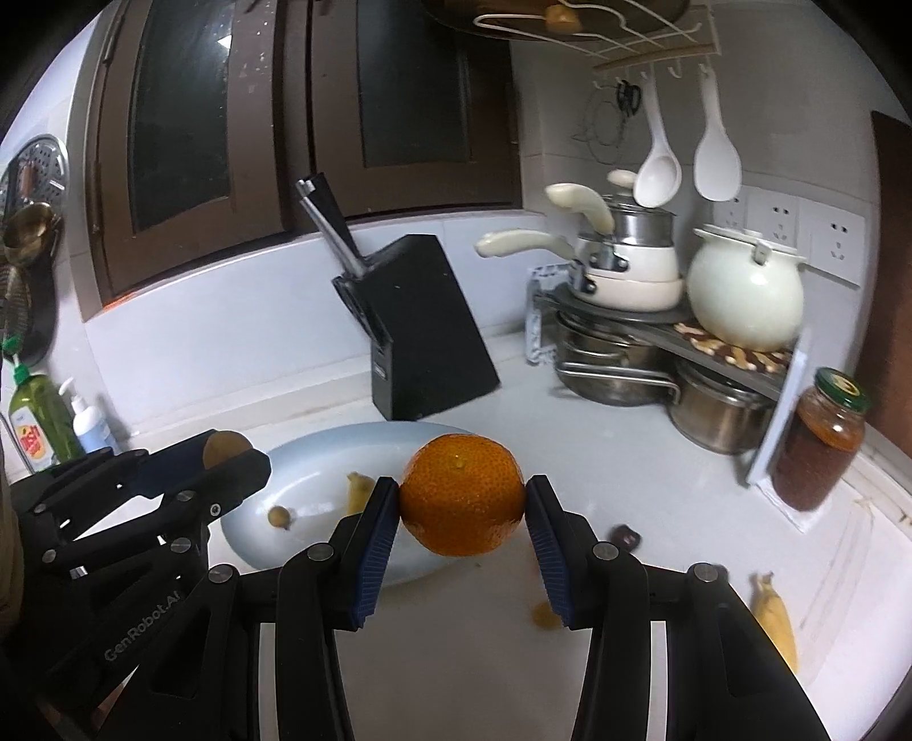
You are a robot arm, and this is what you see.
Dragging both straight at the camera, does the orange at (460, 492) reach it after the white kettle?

no

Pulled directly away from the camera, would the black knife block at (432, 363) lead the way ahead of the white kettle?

yes

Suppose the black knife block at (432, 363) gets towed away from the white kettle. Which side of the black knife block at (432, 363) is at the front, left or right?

left

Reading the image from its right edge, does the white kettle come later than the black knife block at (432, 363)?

no

